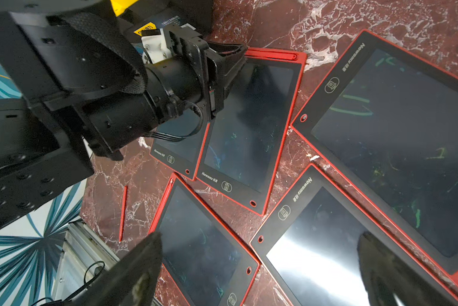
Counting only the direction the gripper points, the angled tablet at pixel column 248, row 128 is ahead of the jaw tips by 217 mm.
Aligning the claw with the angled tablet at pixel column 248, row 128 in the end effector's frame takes 18 mm to the left and 55 mm down.
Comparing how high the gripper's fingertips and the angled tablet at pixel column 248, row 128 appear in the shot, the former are lower.
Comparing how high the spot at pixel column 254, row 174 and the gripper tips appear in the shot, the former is higher.
